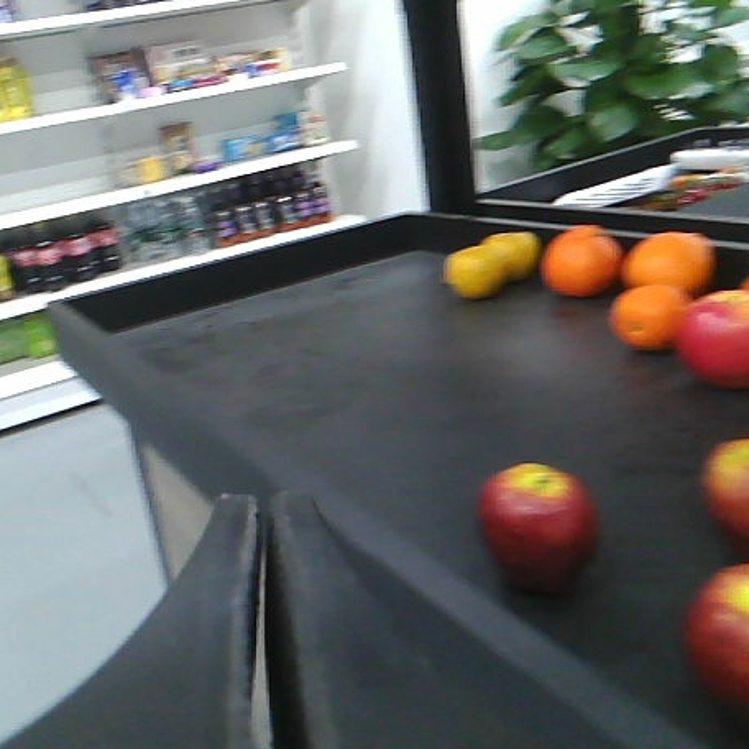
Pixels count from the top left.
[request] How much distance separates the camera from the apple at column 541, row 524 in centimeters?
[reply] 52.8 cm
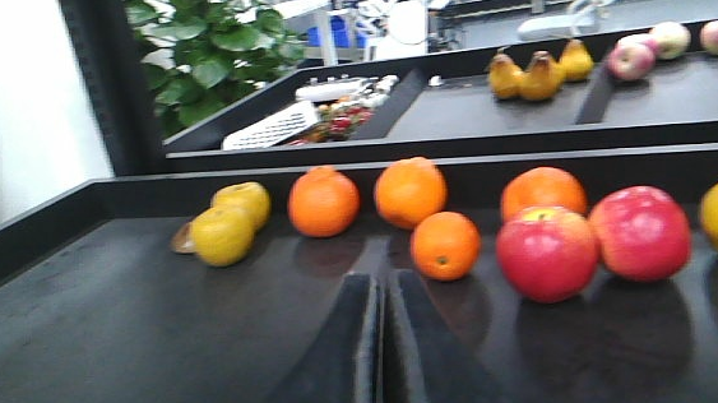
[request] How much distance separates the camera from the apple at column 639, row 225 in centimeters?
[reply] 59.7 cm
